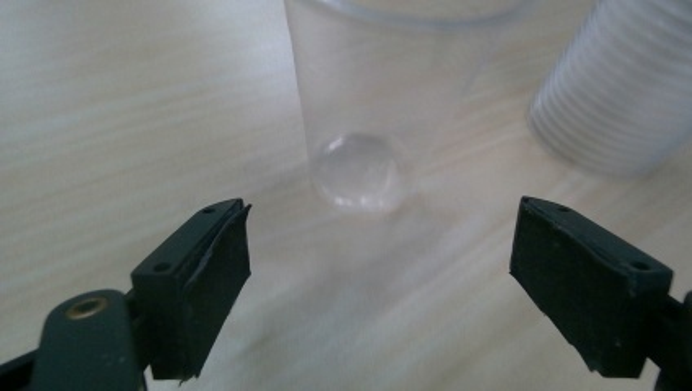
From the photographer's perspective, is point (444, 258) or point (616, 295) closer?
point (616, 295)

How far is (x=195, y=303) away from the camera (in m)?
0.069

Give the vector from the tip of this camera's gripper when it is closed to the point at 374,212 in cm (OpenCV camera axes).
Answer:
(0.3, 0.0, 4.3)

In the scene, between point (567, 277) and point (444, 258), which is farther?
point (444, 258)

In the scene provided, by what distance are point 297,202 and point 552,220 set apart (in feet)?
0.334

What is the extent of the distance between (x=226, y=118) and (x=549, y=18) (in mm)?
248

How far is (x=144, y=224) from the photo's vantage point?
14.5 centimetres

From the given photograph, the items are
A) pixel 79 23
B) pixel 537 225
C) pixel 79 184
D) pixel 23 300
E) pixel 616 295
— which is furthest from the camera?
pixel 79 23

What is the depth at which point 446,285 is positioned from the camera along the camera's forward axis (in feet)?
0.462

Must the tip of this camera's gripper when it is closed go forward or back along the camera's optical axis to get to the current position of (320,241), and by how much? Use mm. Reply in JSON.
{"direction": "forward", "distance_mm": 33}

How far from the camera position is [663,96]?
0.143 meters

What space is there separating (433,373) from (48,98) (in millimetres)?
220

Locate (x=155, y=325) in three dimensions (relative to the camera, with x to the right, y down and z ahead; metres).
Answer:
(-0.035, 0.024, 0.065)

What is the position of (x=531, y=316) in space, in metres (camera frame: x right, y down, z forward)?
(0.072, 0.047, 0.136)

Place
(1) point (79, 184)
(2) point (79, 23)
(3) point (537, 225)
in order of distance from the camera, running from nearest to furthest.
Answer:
(3) point (537, 225), (1) point (79, 184), (2) point (79, 23)

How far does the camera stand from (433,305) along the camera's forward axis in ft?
0.446

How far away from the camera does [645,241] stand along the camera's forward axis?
160 mm

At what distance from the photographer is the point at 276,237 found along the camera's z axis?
14.6 centimetres

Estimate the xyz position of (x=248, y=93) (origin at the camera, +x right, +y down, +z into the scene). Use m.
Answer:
(-0.053, -0.056, 0.192)

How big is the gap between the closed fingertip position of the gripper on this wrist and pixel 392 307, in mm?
41

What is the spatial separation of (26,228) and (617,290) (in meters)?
0.191

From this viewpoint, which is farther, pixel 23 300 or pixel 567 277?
pixel 23 300

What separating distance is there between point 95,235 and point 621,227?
229 millimetres

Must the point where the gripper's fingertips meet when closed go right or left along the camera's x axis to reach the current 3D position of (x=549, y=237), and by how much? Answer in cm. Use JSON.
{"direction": "right", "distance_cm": 3.8}

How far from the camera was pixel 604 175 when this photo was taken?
17.8cm

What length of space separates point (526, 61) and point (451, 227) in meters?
0.146

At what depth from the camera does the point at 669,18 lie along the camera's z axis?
126 millimetres
